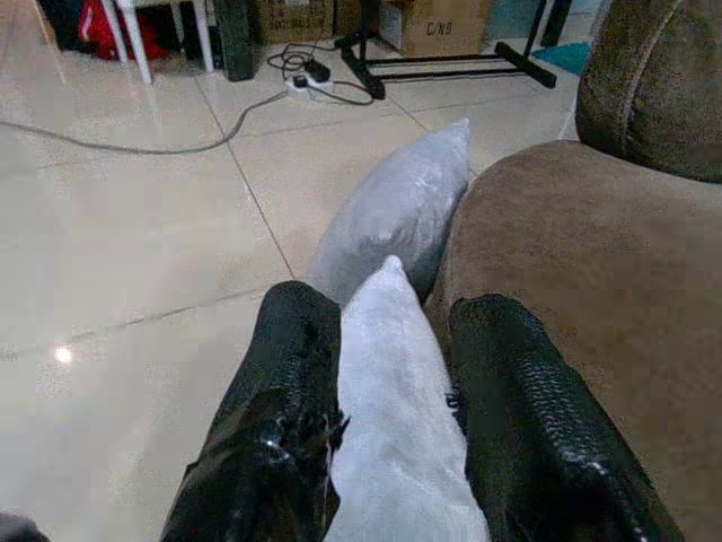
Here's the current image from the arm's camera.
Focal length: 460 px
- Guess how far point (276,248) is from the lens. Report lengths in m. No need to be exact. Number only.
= 0.92
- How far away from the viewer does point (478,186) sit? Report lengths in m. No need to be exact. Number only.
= 0.47
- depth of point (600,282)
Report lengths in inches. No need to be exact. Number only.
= 13
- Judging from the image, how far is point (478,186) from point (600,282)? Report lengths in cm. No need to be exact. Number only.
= 18
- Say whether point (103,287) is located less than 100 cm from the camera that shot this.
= yes
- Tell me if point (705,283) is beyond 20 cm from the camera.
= yes
